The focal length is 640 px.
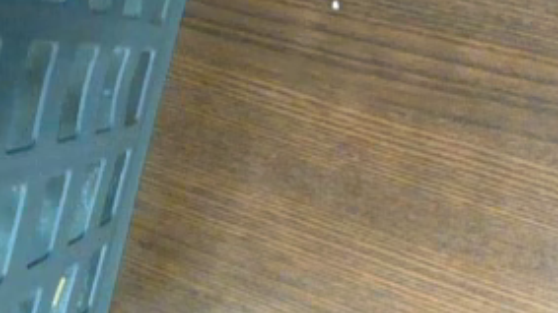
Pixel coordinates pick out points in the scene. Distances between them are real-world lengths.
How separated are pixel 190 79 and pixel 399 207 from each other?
10.4cm

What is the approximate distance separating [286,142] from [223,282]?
0.067 metres

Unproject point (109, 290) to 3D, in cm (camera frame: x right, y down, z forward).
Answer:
(-7.3, 5.8, 28.5)

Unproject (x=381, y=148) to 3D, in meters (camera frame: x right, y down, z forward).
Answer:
(0.042, -0.003, 0.257)

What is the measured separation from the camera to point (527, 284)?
24.6cm

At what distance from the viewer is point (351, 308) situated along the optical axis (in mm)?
267

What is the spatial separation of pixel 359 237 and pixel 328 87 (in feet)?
0.205

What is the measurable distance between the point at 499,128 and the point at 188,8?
13.9 centimetres

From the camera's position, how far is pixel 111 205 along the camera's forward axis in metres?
0.248

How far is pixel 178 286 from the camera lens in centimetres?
28.8

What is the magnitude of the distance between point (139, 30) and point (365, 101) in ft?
0.307

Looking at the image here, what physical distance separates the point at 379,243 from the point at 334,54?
79 mm

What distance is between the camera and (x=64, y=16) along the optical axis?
165 millimetres

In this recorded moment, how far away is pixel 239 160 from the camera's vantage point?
0.900 ft

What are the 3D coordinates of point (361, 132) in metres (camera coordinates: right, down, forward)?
(0.034, -0.010, 0.259)

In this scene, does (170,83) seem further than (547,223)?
Yes

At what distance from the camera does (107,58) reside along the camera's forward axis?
0.200 metres

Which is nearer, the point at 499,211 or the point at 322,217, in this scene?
the point at 499,211

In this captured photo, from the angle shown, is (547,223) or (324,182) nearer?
(547,223)

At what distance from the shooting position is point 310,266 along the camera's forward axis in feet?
0.886

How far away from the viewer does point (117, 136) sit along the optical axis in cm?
22.9
